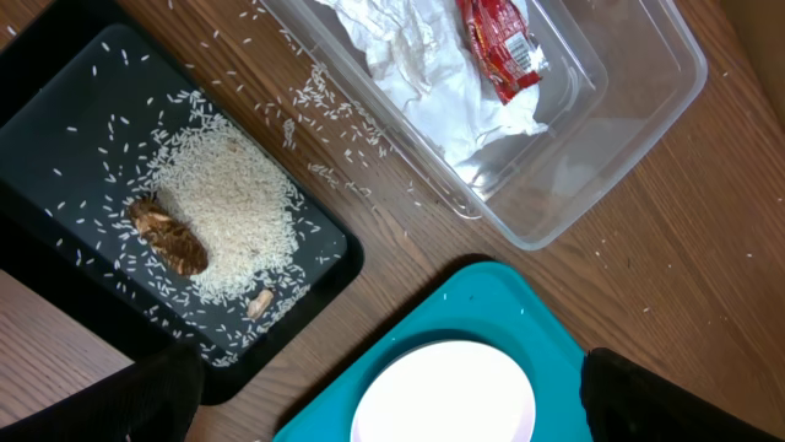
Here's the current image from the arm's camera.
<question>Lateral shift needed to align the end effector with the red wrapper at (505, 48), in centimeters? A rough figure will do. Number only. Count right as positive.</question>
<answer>9</answer>
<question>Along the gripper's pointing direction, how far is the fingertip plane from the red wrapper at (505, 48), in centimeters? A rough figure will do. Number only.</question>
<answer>27</answer>
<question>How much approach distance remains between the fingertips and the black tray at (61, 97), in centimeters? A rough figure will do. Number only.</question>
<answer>22</answer>
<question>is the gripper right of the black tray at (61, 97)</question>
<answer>Yes</answer>
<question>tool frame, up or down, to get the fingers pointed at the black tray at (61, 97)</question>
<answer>up</answer>
